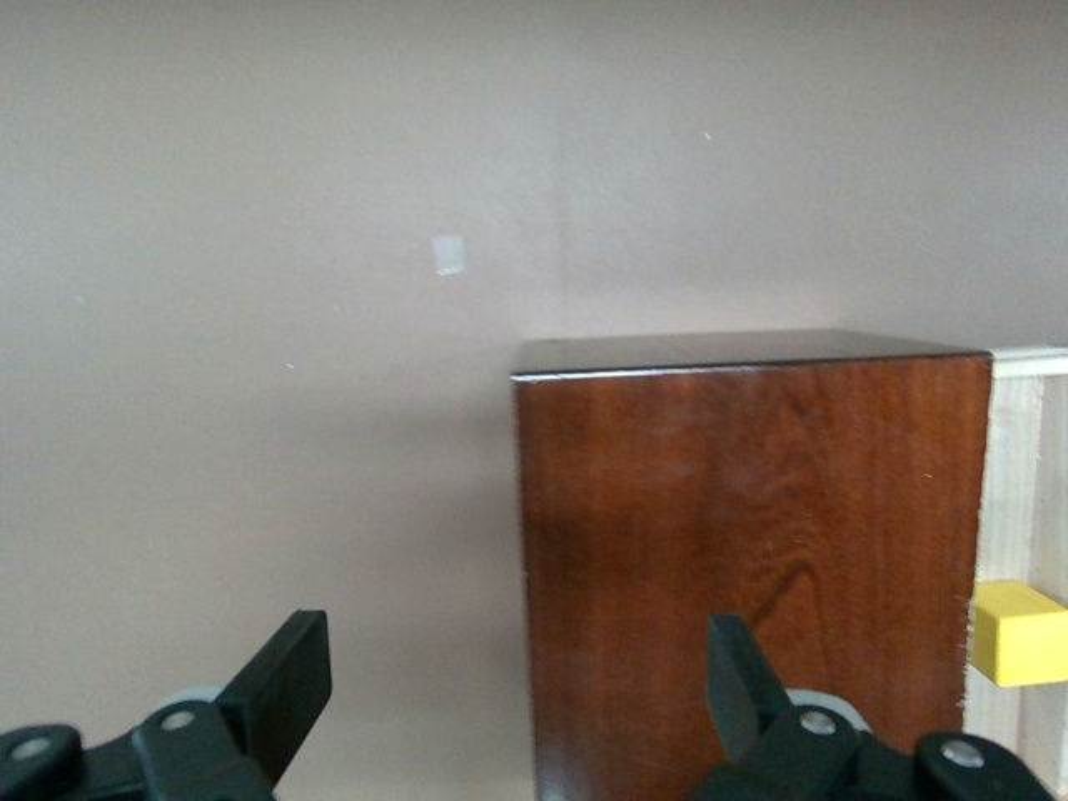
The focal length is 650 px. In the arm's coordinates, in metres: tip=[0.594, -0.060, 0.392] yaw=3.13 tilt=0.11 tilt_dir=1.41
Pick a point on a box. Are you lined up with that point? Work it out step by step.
Box: at (751, 551)
Spot straight below the gripper: (525, 453)
Gap right in the image ≈ 0.124 m
Gap up in the image ≈ -0.059 m
Image right, in the arm's axes = (cos(yaw), sin(yaw)) = (cos(3.13), sin(3.13)) = (-1.000, 0.012)
Image up, in the arm's axes = (-sin(yaw), cos(yaw)) = (-0.012, -1.000)
Move = gap right * image right + gap up * image up = 0.124 * (-1.000, 0.012) + (-0.059) * (-0.012, -1.000) = (-0.123, 0.060) m
Target = tip + move = (0.594, -0.060) + (-0.123, 0.060) = (0.471, 0.000) m
Distance to move = sqrt((-0.123)^2 + 0.060^2) = 0.137 m
Lined up (within 0.02 m)? 0.137 >= 0.02, so no
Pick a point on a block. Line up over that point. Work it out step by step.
Block: at (1017, 631)
Spot straight below the gripper: (525, 453)
Gap right in the image ≈ 0.308 m
Gap up in the image ≈ -0.134 m
Image right, in the arm's axes = (cos(yaw), sin(yaw)) = (cos(3.13), sin(3.13)) = (-1.000, 0.012)
Image up, in the arm's axes = (-sin(yaw), cos(yaw)) = (-0.012, -1.000)
Move = gap right * image right + gap up * image up = 0.308 * (-1.000, 0.012) + (-0.134) * (-0.012, -1.000) = (-0.306, 0.138) m
Target = tip + move = (0.594, -0.060) + (-0.306, 0.138) = (0.288, 0.078) m
Distance to move = sqrt((-0.306)^2 + 0.138^2) = 0.336 m
Lined up to begin with (within 0.02 m)? 0.336 >= 0.02, so no
